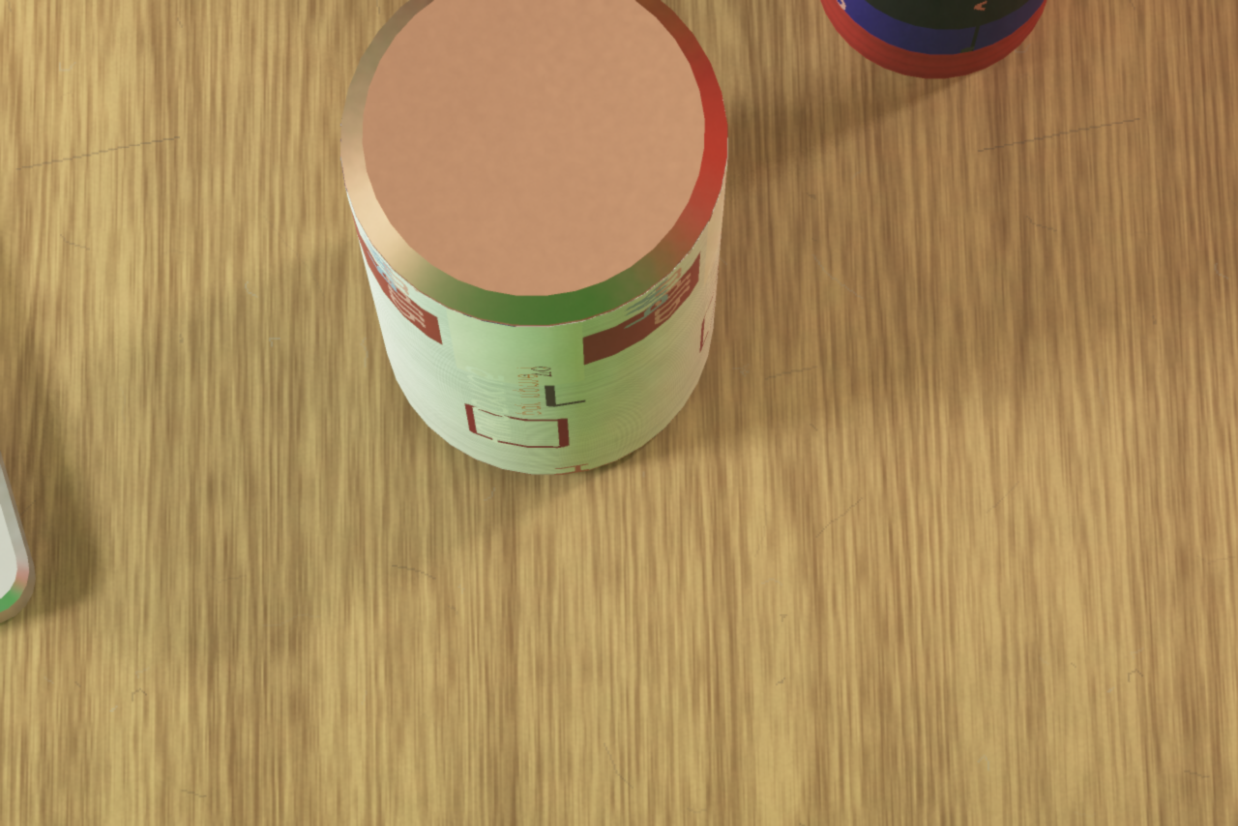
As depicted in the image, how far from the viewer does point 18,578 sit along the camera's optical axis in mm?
715

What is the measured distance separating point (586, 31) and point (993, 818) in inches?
7.37

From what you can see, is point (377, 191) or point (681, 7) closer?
point (377, 191)

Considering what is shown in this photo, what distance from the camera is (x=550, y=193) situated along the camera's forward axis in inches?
24.33

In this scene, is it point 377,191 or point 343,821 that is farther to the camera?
point 343,821

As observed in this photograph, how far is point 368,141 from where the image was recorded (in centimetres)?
62.0

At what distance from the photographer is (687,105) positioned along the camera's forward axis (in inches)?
24.47

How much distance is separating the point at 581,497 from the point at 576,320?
0.118 meters

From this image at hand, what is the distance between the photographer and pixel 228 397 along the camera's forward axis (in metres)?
0.736

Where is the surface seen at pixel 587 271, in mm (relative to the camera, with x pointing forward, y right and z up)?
(615, -5, 24)

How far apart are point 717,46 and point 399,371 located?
0.101m

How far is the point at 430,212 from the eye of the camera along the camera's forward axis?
0.617 metres

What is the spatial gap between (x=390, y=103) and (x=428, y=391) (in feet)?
0.285

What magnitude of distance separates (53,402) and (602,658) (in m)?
0.121

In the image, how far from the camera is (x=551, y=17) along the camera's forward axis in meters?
0.625

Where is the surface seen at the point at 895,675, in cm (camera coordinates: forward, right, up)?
(72.2, 5.4, -5.2)

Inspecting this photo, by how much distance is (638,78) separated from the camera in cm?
62.3

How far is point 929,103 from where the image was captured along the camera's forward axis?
2.460ft

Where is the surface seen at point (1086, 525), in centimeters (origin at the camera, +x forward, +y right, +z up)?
(72.9, 9.3, -2.2)

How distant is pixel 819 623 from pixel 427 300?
140 mm
